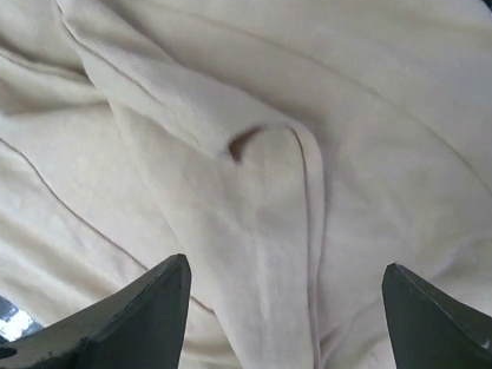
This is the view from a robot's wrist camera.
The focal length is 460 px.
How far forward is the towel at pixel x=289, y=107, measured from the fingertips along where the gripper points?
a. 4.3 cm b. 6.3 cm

b

